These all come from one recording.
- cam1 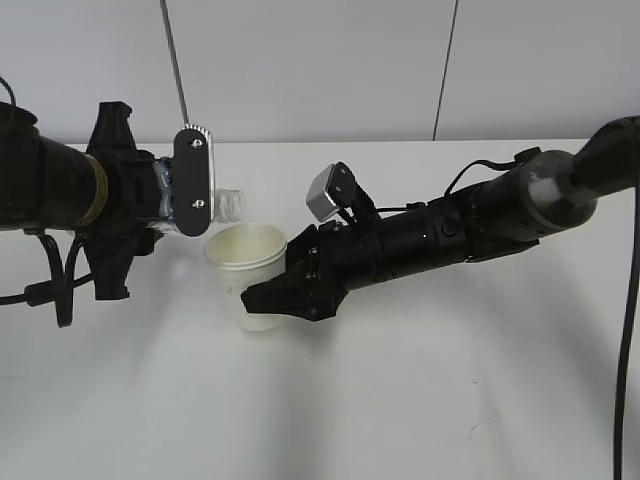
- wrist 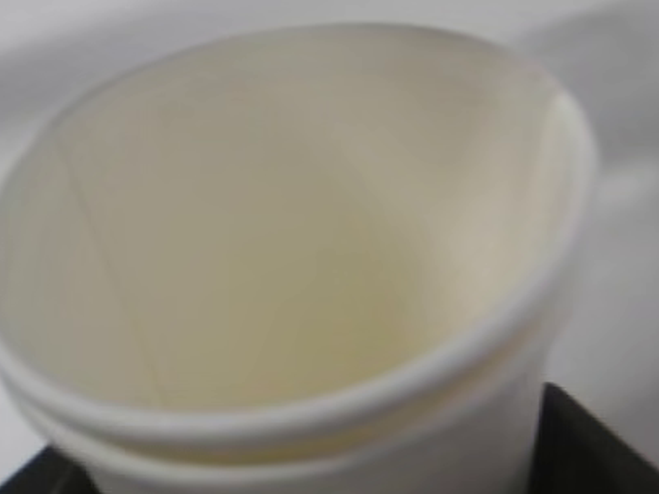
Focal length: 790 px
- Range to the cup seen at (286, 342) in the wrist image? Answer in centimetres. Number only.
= 15.0
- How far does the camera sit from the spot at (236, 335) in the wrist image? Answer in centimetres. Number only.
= 14.4
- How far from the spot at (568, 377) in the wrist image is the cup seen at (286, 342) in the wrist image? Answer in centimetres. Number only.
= 8.6
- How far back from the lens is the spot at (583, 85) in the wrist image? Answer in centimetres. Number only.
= 28.2
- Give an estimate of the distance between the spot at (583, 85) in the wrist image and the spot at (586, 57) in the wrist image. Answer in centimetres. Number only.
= 1.7
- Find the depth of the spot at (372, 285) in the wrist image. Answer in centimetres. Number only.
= 14.2
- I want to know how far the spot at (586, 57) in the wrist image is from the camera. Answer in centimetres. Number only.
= 29.3
